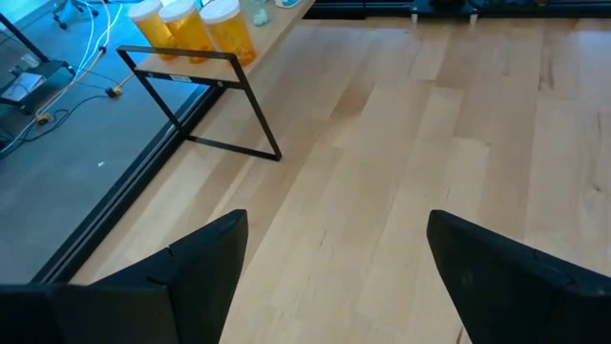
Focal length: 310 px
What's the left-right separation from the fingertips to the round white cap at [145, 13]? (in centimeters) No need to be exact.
21 centimeters to the left
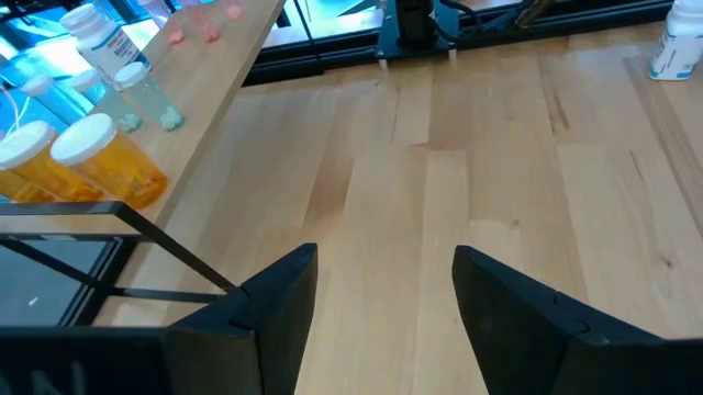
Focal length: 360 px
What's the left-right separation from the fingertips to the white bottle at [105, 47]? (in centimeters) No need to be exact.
29 centimeters to the left
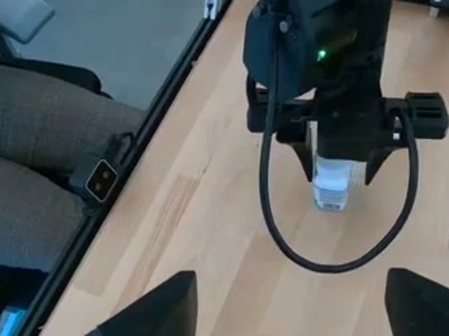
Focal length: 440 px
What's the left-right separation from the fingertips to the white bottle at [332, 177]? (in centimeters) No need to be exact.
7 centimeters to the right
